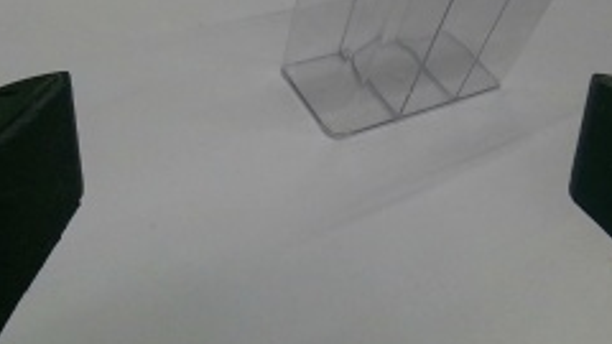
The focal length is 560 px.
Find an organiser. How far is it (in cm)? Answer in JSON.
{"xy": [419, 16], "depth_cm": 23.9}
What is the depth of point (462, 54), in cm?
28.2
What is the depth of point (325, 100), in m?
0.28
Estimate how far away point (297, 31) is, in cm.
28.5
